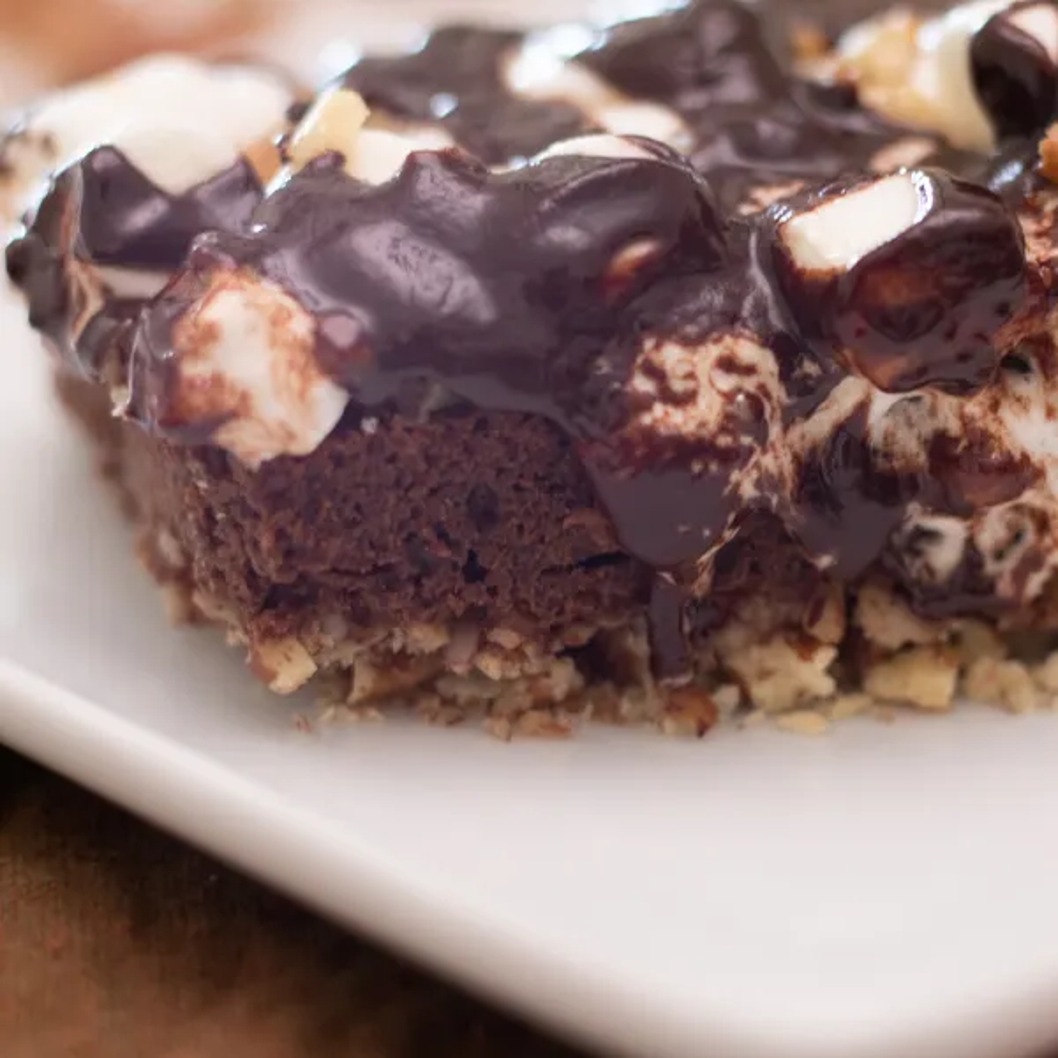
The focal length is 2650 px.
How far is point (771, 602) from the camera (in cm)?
16.1
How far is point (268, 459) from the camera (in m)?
0.145
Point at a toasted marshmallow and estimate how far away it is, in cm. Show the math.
Location: (251, 371)
Edges: (205, 290), (302, 454)
Apparent size = √((302 − 205)² + (454 − 290)²) = 191 px
Physical size ≈ 1.0 cm
Distance from the camera = focal length × physical size ÷ apparent size = 2650 × 1.0 ÷ 191 = 13.9 cm
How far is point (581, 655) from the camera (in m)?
0.160
